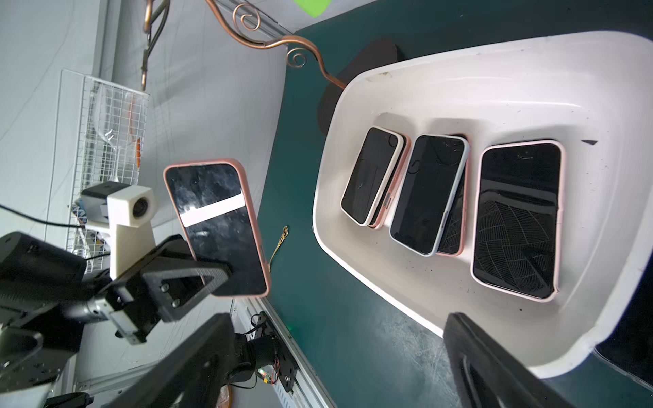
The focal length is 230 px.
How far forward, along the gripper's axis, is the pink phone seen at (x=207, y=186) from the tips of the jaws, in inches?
5.1 in.

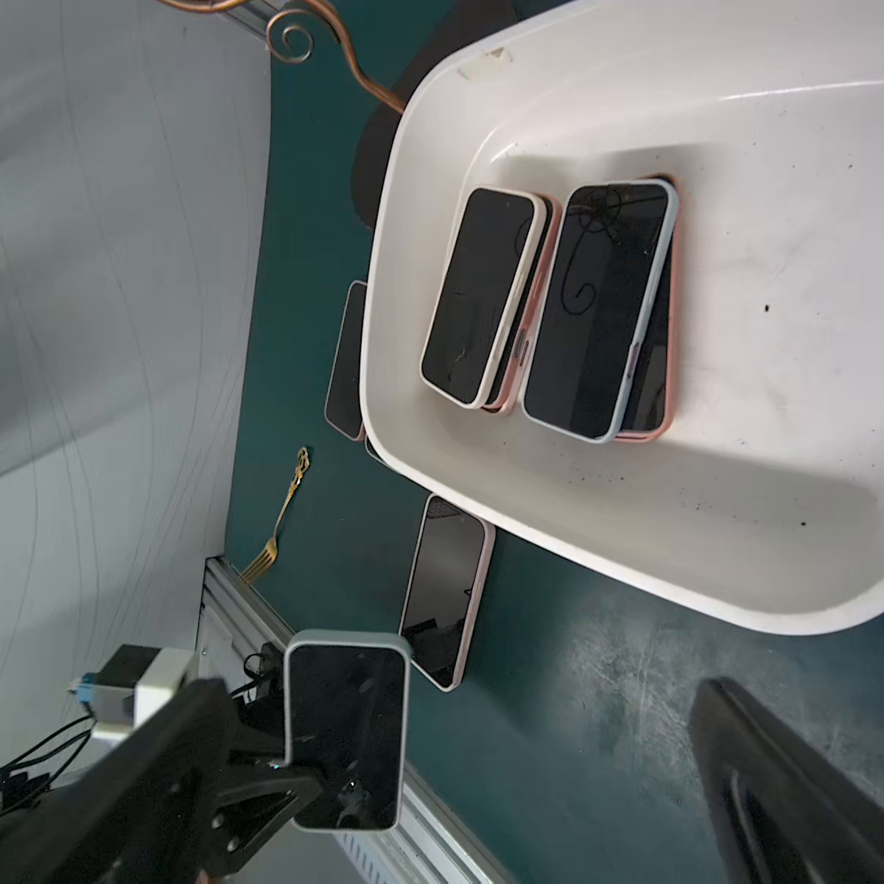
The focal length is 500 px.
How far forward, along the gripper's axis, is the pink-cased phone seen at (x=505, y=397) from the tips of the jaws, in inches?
11.3 in.

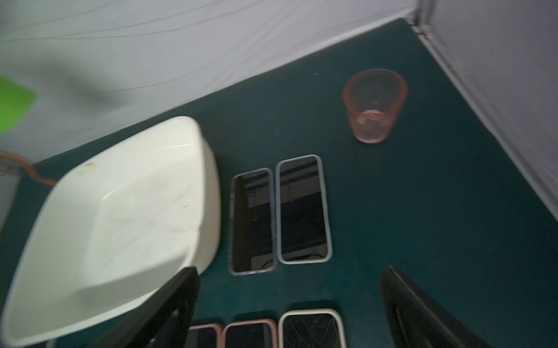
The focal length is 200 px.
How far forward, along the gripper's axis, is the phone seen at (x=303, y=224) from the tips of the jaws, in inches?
6.3 in.

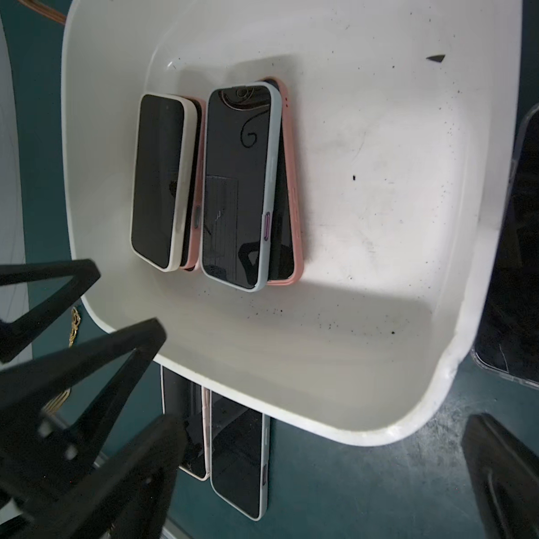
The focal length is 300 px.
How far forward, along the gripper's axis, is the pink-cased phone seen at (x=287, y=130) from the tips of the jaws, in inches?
7.2 in.

